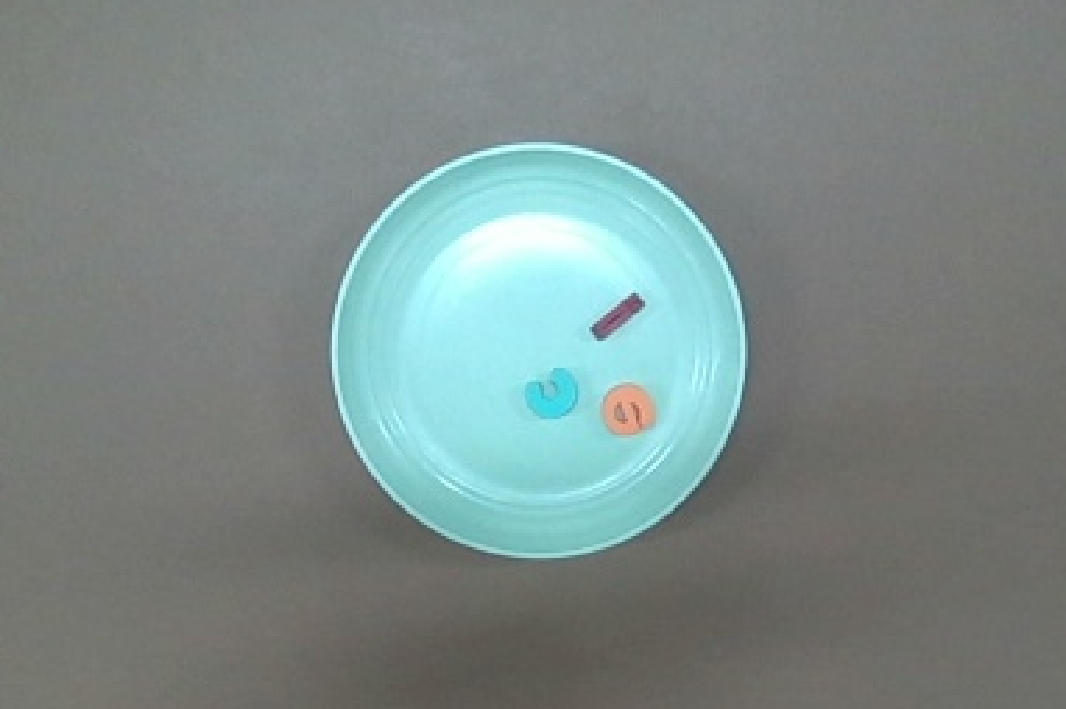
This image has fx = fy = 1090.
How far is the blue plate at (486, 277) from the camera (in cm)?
52.4
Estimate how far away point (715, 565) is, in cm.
56.8
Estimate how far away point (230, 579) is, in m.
0.57
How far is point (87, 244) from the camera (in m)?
0.53
